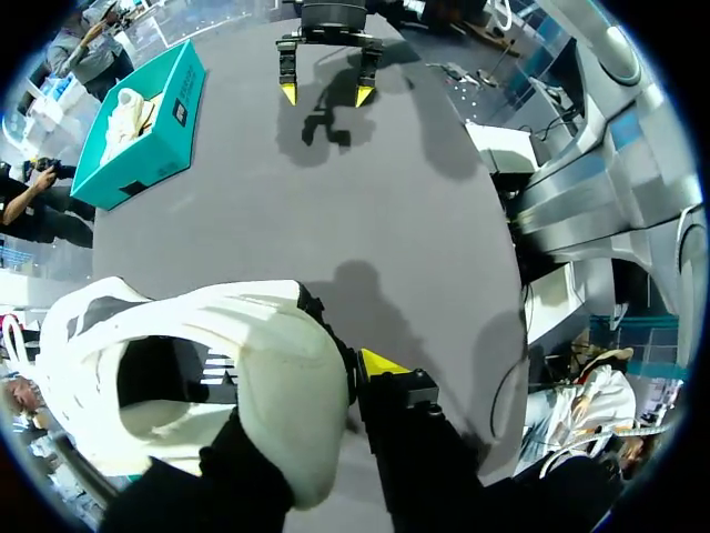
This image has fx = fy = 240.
Please determine how far apart the spot at column 434, row 94 and the spot at column 324, row 214 are. Use cm. Digits only.
41.7
Please determine how far apart the spot at column 225, row 217 and the spot at column 499, row 225 are. Use cm. Digits only.
52.3
Please determine how far apart the spot at column 146, row 243 and the spot at column 452, row 82 are. Use cm. Digits only.
217.3
From where this photo was taken, how far away is the spot at column 452, row 82? Use cm. Digits only.
134.1
Which is farther out, the spot at column 146, row 243 or the spot at column 434, row 94?
spot at column 434, row 94
